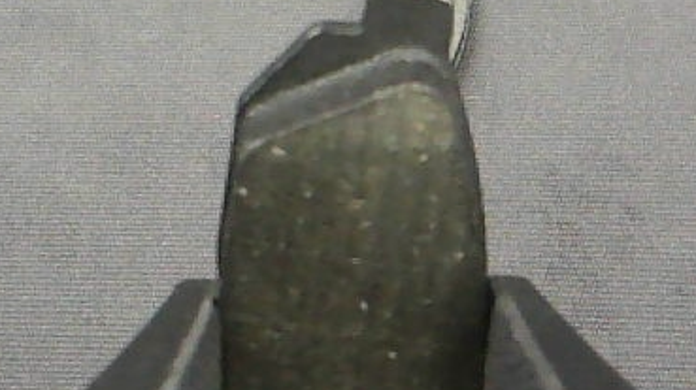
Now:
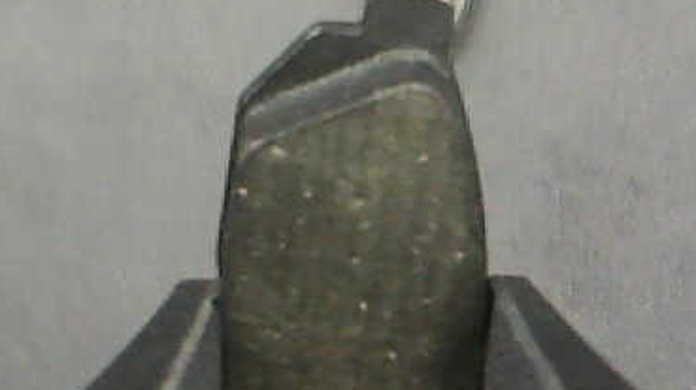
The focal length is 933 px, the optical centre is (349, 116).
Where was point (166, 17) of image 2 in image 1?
[176, 62]
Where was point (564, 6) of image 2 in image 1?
[557, 40]
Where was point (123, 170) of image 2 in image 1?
[136, 208]
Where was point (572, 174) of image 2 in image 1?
[570, 200]
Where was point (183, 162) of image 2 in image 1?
[194, 199]
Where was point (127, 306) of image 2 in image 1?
hidden
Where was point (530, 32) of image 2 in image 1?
[525, 66]
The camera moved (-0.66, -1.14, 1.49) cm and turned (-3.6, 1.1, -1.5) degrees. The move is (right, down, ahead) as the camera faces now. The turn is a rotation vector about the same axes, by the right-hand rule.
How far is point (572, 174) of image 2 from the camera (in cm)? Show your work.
In image 1: (570, 200)
Lens distortion: small
Without the rotation = (570, 200) rotated by (3.6, -1.1, 1.5) degrees = (549, 146)
Shift in y = 146 - 174 = -28 px
Pixels from centre = 146 - 116 = 30 px
Depth = (focal length × move down - pixels from centre × move ahead) / shift = (933 × (-1.14) - 30 × 1.49) / (-28) = (-1063.62 - 44.7) / (-28) = -1108.32 / (-28) = 39.6 cm
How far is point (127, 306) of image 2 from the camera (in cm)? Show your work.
In image 1: hidden, so can't triangulate
Depth ≈ 37.9 cm
